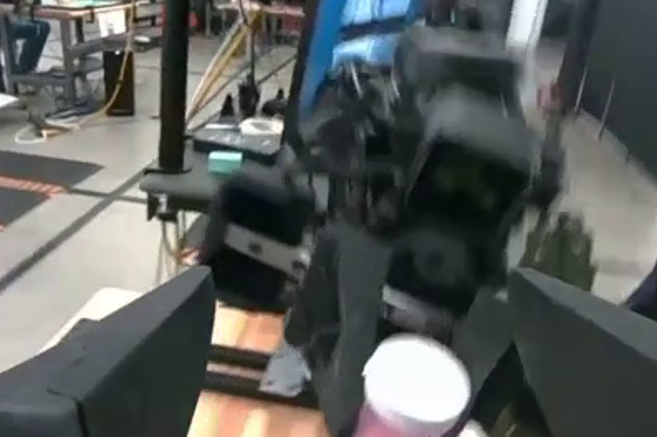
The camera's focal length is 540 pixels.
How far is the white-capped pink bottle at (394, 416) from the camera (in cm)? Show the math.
Actual size ~ 2.1 cm
Edges: (363, 408), (448, 430)
Size in pixels = sqrt((448 - 363)**2 + (430 - 408)**2) = 88 px
Distance from the camera = focal length * actual size / size in pixels = 540 * 2.1 / 88 = 12.9 cm
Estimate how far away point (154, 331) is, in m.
0.076
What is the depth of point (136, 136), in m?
4.017
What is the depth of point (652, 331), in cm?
7.6
